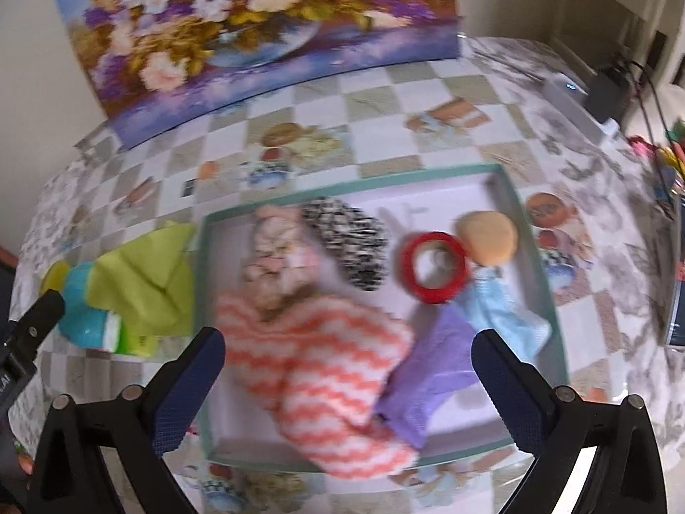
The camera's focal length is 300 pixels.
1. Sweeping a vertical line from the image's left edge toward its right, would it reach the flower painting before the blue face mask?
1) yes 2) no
1
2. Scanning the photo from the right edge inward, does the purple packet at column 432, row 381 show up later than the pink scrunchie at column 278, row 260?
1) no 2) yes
1
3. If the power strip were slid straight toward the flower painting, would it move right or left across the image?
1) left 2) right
1
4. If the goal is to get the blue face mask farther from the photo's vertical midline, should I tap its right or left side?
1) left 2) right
1
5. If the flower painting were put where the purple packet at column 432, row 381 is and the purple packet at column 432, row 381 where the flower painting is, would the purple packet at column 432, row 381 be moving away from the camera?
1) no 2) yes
2
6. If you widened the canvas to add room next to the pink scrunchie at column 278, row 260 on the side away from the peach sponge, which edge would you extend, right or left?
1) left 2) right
1
